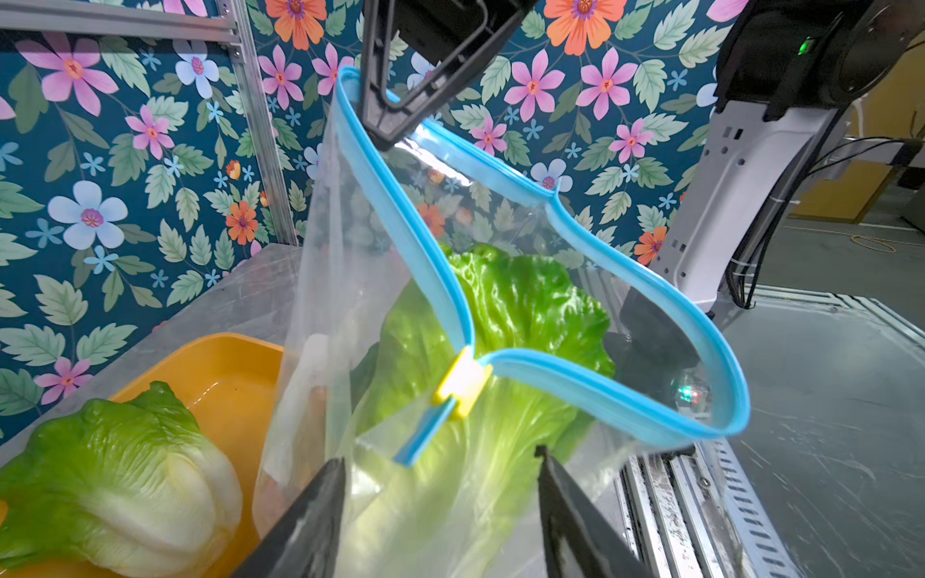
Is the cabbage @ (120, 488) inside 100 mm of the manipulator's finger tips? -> No
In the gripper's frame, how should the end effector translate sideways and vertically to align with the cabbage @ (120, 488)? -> 265 mm left / 164 mm down
